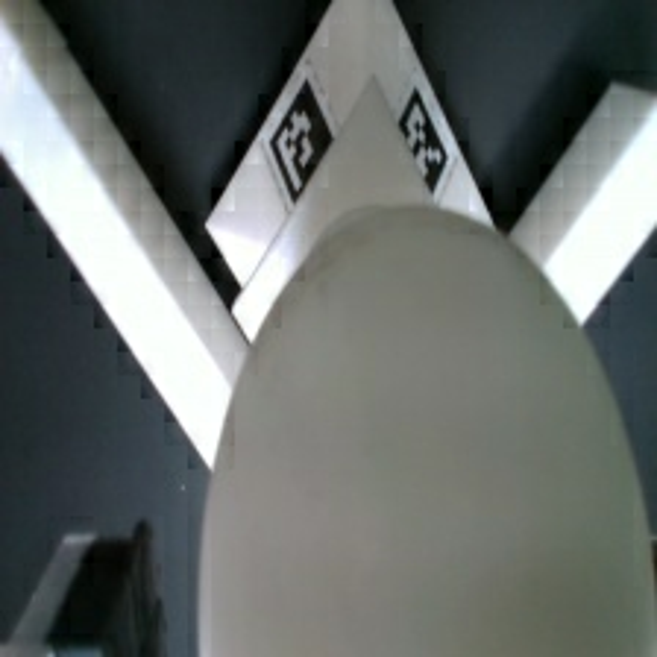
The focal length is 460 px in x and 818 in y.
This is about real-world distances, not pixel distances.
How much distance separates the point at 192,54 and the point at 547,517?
16.2cm

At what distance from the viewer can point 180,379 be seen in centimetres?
17.7

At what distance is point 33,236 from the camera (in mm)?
197

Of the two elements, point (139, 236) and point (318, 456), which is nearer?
point (318, 456)

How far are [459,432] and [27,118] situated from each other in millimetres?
157

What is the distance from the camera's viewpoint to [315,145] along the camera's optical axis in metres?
0.174

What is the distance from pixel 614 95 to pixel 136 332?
18.9cm

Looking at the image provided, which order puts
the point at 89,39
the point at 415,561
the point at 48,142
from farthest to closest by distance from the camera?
the point at 89,39 > the point at 48,142 > the point at 415,561

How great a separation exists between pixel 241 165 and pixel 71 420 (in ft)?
0.354

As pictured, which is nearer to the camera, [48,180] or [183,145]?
[48,180]

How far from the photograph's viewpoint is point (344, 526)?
0.069 metres

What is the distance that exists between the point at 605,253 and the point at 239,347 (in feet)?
0.446

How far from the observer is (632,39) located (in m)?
0.181

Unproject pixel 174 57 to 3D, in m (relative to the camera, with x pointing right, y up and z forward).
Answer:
(-0.062, 0.059, 0.182)

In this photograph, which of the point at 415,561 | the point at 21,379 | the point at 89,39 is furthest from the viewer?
the point at 21,379

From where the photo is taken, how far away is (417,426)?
2.80 inches

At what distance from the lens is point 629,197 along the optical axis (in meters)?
0.161

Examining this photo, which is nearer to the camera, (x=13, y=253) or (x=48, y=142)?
(x=48, y=142)

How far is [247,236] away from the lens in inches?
7.29

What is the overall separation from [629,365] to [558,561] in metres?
0.174

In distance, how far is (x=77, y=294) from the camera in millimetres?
202

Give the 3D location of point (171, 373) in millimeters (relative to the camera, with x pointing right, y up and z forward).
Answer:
(-62, -11, 177)

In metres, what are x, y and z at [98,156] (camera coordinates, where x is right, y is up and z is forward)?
(-0.083, 0.033, 0.165)
